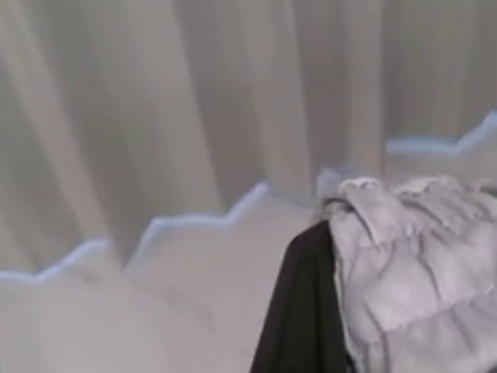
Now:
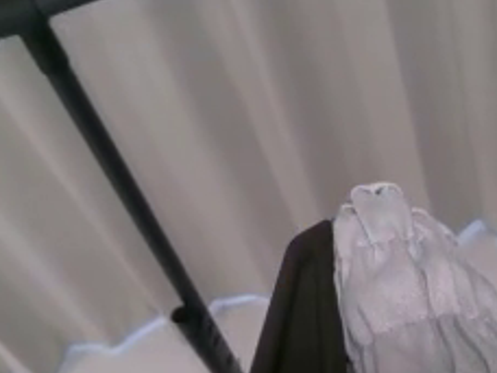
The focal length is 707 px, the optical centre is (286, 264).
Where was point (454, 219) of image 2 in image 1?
[237, 178]
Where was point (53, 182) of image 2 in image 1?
out of view
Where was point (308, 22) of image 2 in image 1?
out of view
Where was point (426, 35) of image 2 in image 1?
out of view
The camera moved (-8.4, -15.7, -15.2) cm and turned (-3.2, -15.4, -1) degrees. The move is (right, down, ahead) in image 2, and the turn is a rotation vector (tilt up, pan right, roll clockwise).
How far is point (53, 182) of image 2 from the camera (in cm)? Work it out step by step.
Match in image 1: out of view, so can't triangulate
Depth ≈ 138.7 cm
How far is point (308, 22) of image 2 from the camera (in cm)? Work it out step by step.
Match in image 1: out of view, so can't triangulate
Depth ≈ 123.2 cm
